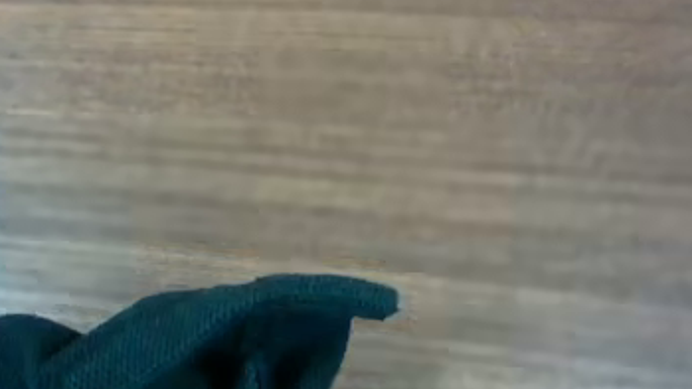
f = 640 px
What depth does the camera see the spot at (418,277) at in centimeters?
The spot at (418,277) lies at roughly 14.5 cm from the camera.
Need depth of the spot at (378,0) from the camera. Answer in centimeters.
The spot at (378,0) appears at a camera distance of 17.3 cm.
Which has the lower depth value, the spot at (623,42) or the spot at (58,312)?
In the comparison between the spot at (623,42) and the spot at (58,312), the closer to the camera is the spot at (58,312).
Tell me how far it is between the spot at (489,166) and the spot at (418,277). Answer in centimeters.
Straight-line distance, the spot at (489,166) to the spot at (418,277): 3.3 cm.
What's the range from the camera to the spot at (489,166) in centimeters?
In camera coordinates, the spot at (489,166) has a depth of 15.8 cm.
How far off is the spot at (364,214) from whoever took this picture in centimeters?
The photo places the spot at (364,214) at a depth of 15.0 cm.
